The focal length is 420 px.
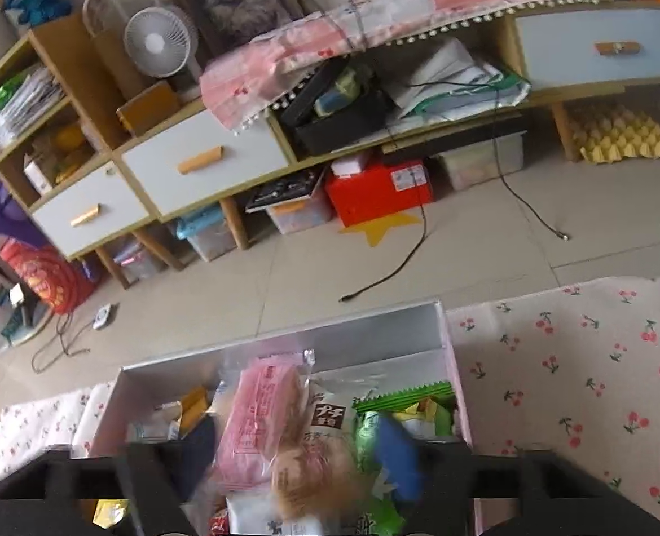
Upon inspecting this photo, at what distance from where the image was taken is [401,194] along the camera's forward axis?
0.94m

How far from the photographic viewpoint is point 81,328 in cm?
117.8

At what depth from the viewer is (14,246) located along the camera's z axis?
1.13 metres

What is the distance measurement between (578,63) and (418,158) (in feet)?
1.41

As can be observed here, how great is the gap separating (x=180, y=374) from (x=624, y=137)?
1094 millimetres

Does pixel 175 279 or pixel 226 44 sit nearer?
pixel 226 44

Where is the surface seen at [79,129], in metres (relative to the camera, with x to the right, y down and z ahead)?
(-0.699, -0.418, 1.004)

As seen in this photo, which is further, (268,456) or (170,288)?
(170,288)

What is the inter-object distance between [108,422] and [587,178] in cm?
100.2

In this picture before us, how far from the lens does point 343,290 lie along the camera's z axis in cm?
85.9

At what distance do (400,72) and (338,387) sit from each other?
815mm

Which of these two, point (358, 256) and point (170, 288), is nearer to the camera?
point (358, 256)

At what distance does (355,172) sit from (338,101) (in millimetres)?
191

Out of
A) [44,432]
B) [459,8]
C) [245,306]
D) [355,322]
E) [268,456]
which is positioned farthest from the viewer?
[245,306]

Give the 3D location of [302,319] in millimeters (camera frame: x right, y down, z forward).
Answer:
(-56, 104, 838)

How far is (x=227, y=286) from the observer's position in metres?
1.03

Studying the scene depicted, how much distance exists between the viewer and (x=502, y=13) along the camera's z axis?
65.8 cm

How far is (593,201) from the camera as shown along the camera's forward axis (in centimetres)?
77.4

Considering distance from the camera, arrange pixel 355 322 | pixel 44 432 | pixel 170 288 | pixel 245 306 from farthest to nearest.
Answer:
1. pixel 170 288
2. pixel 245 306
3. pixel 44 432
4. pixel 355 322

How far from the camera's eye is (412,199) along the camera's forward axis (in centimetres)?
95.3

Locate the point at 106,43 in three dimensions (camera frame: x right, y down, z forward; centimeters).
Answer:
(-52.6, -57.3, 82.1)

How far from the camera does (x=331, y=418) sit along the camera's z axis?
228 mm

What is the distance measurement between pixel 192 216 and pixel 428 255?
0.62 metres
